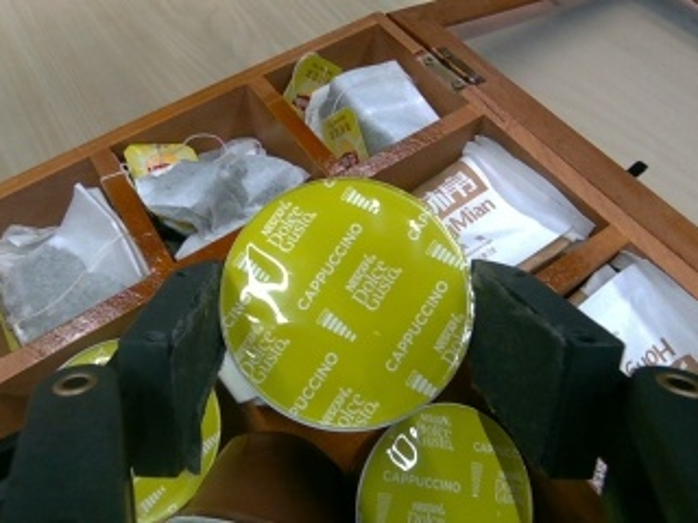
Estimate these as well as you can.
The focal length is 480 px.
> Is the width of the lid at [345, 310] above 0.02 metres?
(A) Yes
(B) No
A
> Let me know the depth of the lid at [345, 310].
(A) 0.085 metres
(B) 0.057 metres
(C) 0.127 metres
A
